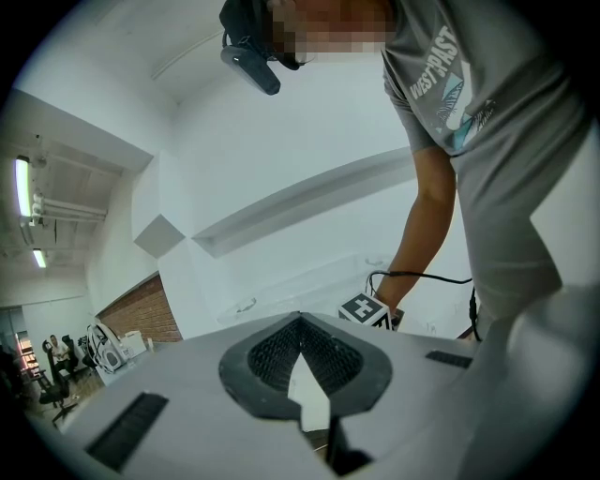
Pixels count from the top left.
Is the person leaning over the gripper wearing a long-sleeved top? No, the sleeves are short.
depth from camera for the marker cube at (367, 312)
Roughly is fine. 8 inches
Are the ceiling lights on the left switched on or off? The ceiling lights on the left are switched on.
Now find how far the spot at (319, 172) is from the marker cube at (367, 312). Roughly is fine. 25 inches
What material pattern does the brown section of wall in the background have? A brick pattern.
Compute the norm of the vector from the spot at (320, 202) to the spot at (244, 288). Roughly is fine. 28 inches
